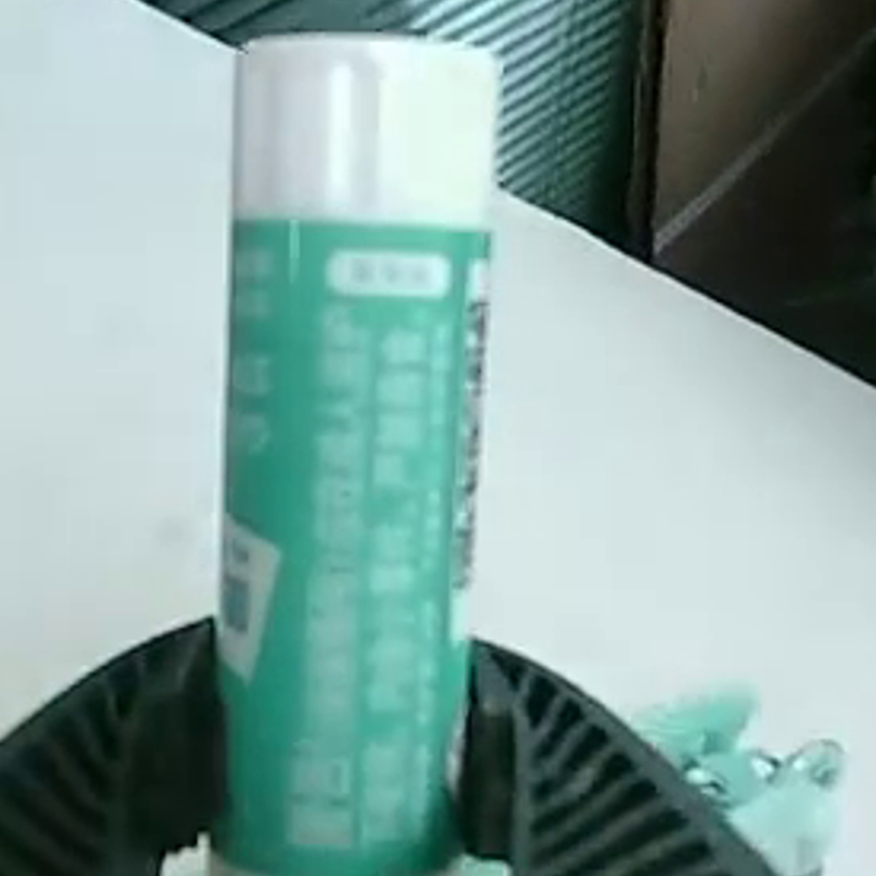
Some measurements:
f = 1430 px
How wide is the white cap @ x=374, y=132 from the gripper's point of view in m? Approx. 0.015 m.
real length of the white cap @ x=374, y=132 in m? Approx. 0.022 m.
